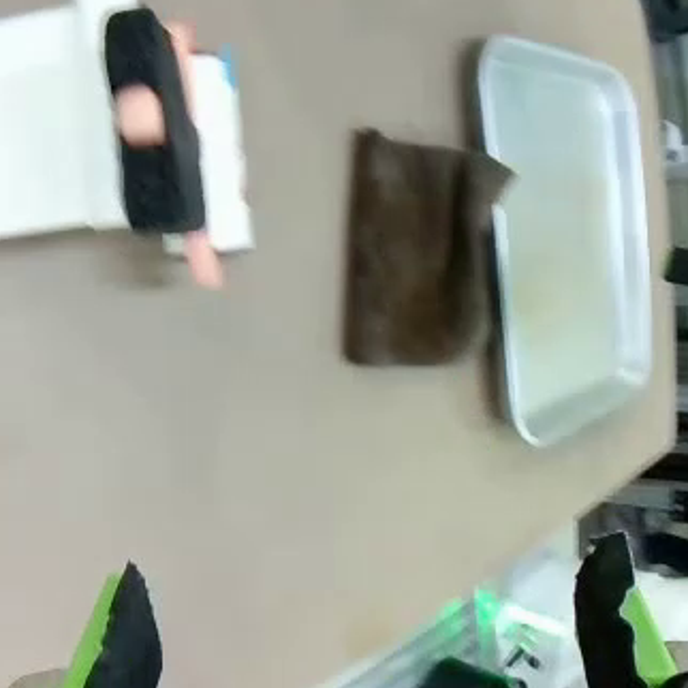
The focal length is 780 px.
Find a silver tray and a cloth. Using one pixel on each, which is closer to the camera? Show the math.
Silver tray: at (558, 112), depth ≈ 71.6 cm
Cloth: at (419, 197), depth ≈ 55.4 cm
Compare the depths: 55.4 < 71.6
Answer: cloth
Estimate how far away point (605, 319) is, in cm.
78.1
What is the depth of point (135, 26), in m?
0.252
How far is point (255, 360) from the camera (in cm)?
47.5
